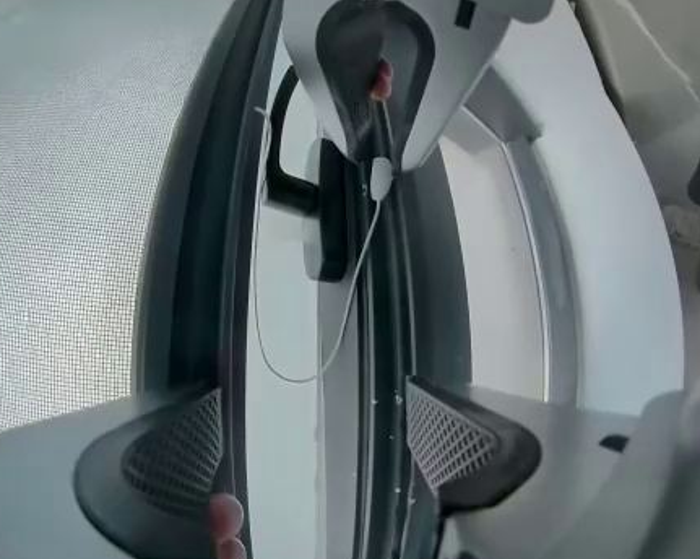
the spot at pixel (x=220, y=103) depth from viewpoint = 11.2 cm
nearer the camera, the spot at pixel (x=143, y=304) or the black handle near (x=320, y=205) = The spot at pixel (x=143, y=304)
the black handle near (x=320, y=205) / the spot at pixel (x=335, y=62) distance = 9.1 cm
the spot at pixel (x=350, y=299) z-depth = 16.1 cm
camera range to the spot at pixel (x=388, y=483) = 13.0 cm
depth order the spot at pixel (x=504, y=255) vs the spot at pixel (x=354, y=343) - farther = The spot at pixel (x=504, y=255)
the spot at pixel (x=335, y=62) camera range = 10.3 cm
